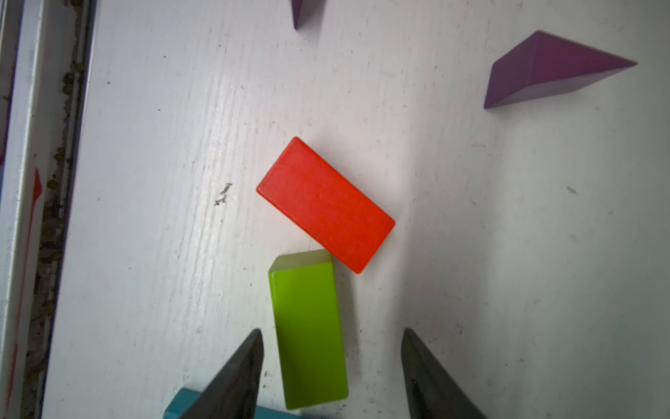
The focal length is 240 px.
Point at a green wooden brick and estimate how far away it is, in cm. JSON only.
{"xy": [303, 290], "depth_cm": 10.7}
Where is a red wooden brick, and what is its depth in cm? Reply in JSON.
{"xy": [303, 186], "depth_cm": 10.5}
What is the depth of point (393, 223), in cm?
11.0
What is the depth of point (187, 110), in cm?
12.6
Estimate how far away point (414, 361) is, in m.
0.081
